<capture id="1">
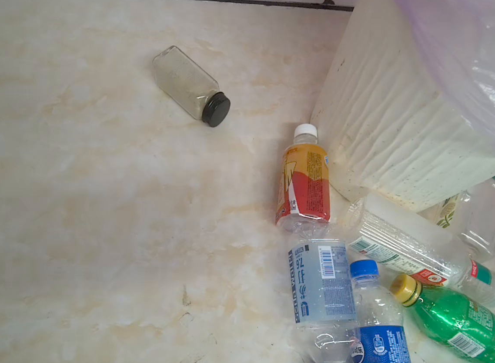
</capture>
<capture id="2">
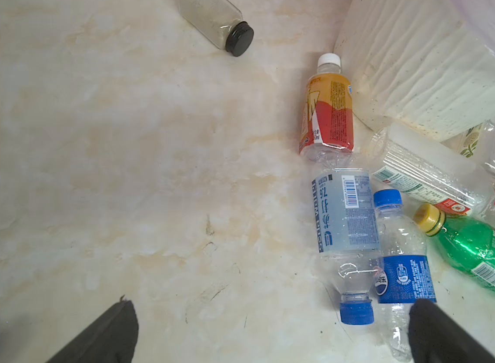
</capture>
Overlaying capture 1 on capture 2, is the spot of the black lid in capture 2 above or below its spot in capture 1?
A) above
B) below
A
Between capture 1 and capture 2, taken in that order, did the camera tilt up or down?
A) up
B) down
B
